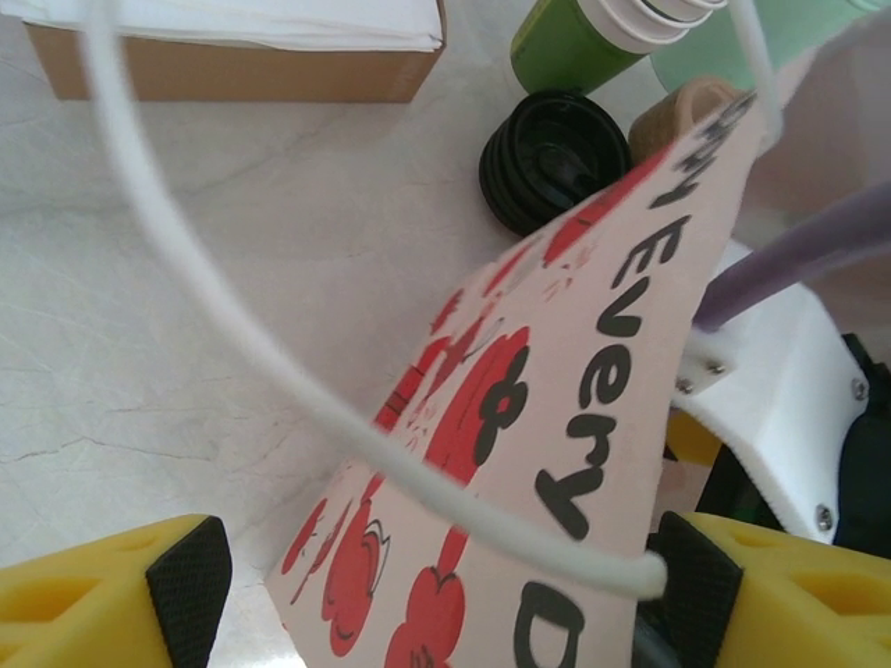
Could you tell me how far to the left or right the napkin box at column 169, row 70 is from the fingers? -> Estimate: 13.8 centimeters left.
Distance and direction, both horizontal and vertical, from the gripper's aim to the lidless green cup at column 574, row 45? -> Approximately 8.4 centimeters right and 8.7 centimeters up.
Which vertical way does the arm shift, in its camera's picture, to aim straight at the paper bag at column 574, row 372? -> Up from the camera's view.
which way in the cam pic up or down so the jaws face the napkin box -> The answer is up.
